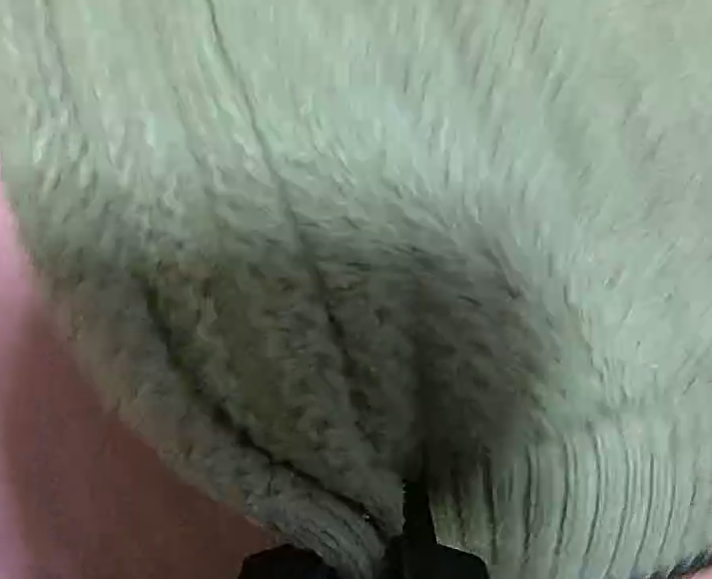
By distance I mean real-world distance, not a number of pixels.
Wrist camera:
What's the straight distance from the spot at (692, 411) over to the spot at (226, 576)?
The direct distance between the spot at (692, 411) and the spot at (226, 576) works out to 12.6 centimetres.
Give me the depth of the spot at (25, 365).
Looking through the camera, the spot at (25, 365) is about 12.0 centimetres away.
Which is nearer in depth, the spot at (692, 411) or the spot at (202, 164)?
Of the spot at (692, 411) and the spot at (202, 164), the lower depth value goes to the spot at (202, 164).
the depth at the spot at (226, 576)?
From where the picture was taken, the spot at (226, 576) is about 12.9 centimetres away.
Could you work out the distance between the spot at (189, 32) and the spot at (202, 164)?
distance from the spot at (189, 32) to the spot at (202, 164) is roughly 2.9 centimetres
